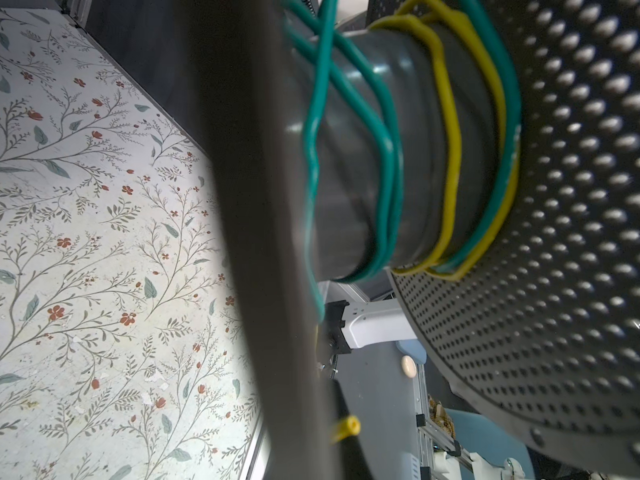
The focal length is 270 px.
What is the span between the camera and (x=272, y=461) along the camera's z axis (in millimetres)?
54

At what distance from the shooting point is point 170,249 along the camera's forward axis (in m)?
0.462

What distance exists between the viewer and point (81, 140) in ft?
1.419

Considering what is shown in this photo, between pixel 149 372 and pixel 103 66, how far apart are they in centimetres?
55.5

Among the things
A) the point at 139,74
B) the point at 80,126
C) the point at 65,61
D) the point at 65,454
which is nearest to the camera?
the point at 65,454

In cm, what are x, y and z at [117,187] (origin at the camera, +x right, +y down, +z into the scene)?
(-33.7, -8.2, 44.1)

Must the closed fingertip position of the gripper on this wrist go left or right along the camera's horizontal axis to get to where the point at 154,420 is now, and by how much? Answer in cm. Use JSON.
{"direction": "left", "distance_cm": 21.2}

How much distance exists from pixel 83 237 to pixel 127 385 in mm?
201

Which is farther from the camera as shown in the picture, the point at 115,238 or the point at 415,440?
the point at 415,440

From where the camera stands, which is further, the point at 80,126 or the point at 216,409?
the point at 80,126

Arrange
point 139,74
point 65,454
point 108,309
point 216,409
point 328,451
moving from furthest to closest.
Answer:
point 139,74
point 216,409
point 108,309
point 65,454
point 328,451

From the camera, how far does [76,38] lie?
0.510 metres

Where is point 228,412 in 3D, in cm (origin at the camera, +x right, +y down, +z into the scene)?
(-14.2, 25.0, 41.5)

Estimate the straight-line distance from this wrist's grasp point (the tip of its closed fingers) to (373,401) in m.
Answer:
0.679

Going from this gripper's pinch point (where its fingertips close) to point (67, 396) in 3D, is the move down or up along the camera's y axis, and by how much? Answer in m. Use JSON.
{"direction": "down", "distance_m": 0.113}

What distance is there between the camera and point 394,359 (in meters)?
0.831

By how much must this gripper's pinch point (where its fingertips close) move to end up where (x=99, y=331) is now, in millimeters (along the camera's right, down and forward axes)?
(-282, 60, 249)

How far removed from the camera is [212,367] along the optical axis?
0.425m

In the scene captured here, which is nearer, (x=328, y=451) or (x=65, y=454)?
(x=328, y=451)

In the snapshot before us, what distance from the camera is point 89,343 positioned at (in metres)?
0.331

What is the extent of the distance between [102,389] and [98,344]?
5.1 cm

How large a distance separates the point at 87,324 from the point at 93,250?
10.0cm

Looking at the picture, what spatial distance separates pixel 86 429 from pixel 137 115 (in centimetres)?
50.5

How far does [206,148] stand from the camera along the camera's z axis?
0.230 ft

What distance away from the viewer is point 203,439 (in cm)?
37.4

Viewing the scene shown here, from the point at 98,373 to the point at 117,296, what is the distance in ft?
0.309

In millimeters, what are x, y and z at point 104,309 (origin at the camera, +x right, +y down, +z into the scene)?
(-290, 87, 357)
